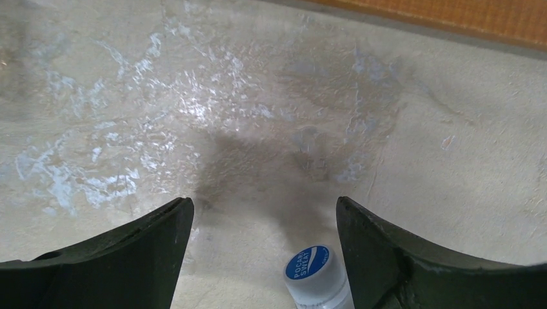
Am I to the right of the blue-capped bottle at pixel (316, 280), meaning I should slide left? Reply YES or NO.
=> NO
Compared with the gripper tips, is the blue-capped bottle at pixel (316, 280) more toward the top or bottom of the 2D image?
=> bottom
